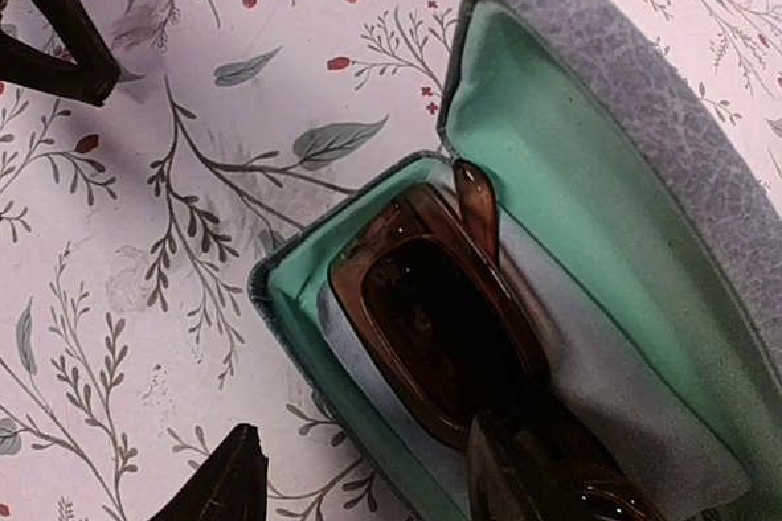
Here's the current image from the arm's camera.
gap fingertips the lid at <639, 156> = 8.1 cm.
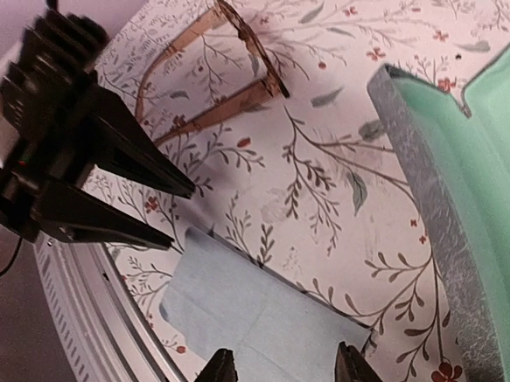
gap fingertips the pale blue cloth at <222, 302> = 9.7 cm.
